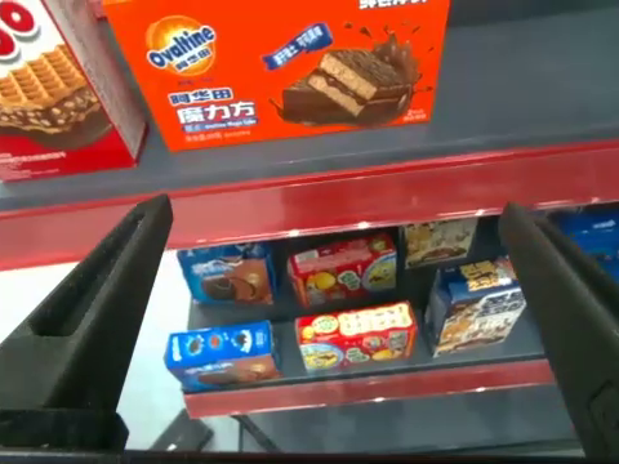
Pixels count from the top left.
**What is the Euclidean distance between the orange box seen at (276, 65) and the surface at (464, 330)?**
432 millimetres

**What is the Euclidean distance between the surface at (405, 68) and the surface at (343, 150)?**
60 millimetres

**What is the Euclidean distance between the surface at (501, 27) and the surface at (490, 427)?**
810 millimetres

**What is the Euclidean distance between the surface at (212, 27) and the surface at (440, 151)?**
152 millimetres

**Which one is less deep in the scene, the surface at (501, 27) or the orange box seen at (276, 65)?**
the orange box seen at (276, 65)

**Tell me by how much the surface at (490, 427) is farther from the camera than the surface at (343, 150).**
600 millimetres

